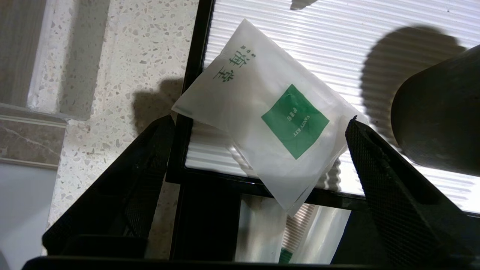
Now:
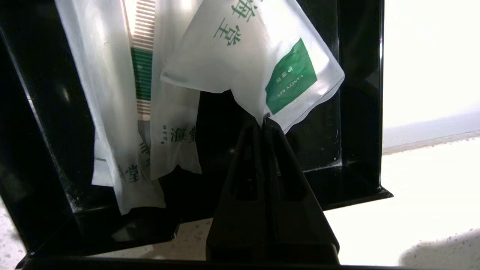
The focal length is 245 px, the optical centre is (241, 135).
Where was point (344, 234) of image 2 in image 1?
out of view
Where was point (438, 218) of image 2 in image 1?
out of view
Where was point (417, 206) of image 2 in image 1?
out of view
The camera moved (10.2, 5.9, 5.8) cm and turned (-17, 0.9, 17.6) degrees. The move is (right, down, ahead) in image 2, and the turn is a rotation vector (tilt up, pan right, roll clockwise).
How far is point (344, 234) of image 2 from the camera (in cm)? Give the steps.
Same point in image 1: out of view, so can't triangulate
Estimated depth ≈ 20.5 cm
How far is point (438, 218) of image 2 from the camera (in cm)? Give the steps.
Same point in image 1: out of view, so can't triangulate
Estimated depth ≈ 21.3 cm
